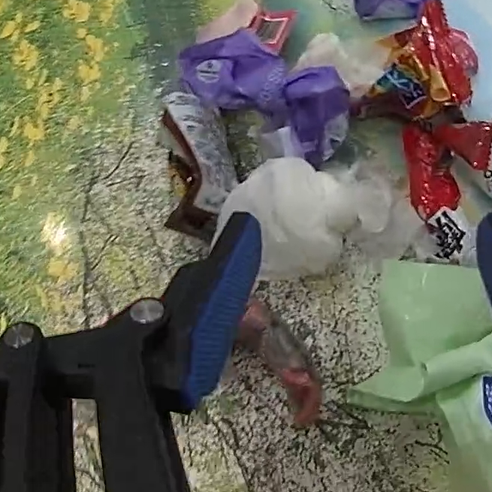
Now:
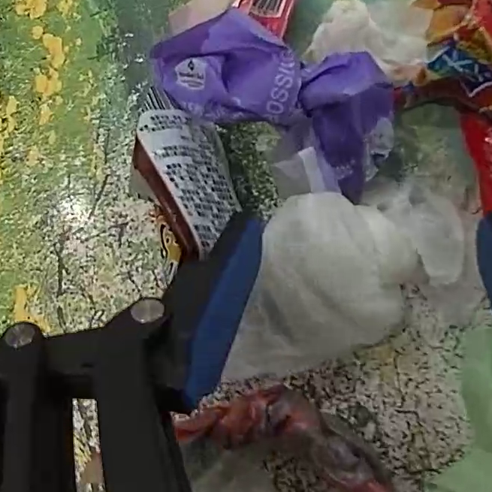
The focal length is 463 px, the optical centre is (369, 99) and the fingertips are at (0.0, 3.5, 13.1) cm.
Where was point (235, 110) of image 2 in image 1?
[237, 97]
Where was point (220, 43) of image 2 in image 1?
[232, 51]
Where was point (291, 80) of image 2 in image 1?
[279, 79]
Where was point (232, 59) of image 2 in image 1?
[239, 63]
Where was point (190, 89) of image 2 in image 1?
[206, 81]
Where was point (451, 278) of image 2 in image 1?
[378, 229]
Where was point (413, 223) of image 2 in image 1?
[356, 190]
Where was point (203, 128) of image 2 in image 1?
[212, 111]
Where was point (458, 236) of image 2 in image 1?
[387, 203]
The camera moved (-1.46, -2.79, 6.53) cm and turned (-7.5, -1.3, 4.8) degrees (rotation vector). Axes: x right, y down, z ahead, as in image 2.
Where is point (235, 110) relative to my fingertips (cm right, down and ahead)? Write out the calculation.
Same point in image 1: (237, 97)
Lens distortion: small
Corrected for the turn = (237, 97) rotated by (7.5, 1.3, -4.8) degrees = (245, 47)
Disparity in y = 47 - 110 = -63 px
Pixels from centre = 47 - 99 = -52 px
Depth = (focal length * move down - pixels from centre * move ahead) / disparity = (463 * (-2.79) - (-52) * 6.53) / (-63) = (-1291.77 - (-339.56)) / (-63) = -952.21 / (-63) = 15.1 cm
Right of the camera = (x - centre x) * depth / focal length = (235 - 369) * 15.1 / 463 = -4.4 cm
Down from the camera = (y - centre y) * depth / focal length = (110 - 99) * 15.1 / 463 = 0.4 cm
From the fingertips = (right, down, depth) - fingertips = (-4.4, 0.4, 15.1) - (0.0, 3.5, 13.1) = (-4.4, -3.1, 2.0) cm
Would the fingertips close on that exact spot? no
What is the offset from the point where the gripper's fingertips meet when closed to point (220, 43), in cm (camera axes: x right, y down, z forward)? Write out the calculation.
Same point in image 1: (232, 51)
Lens distortion: small
Corrected for the turn = (232, 51) rotated by (7.5, 1.3, -4.8) degrees = (234, 1)
Disparity in y = 1 - 43 = -42 px
Pixels from centre = 1 - 99 = -98 px
Depth = (focal length * move down - pixels from centre * move ahead) / disparity = (463 * (-2.79) - (-98) * 6.53) / (-42) = (-1291.77 - (-639.94)) / (-42) = -651.83 / (-42) = 15.5 cm
Right of the camera ≈ -5.2 cm
Down from the camera ≈ -1.9 cm
From the fingertips = (right, down, depth) - fingertips = (-5.2, -1.9, 15.5) - (0.0, 3.5, 13.1) = (-5.2, -5.4, 2.4) cm
Would the fingertips close on that exact spot? no
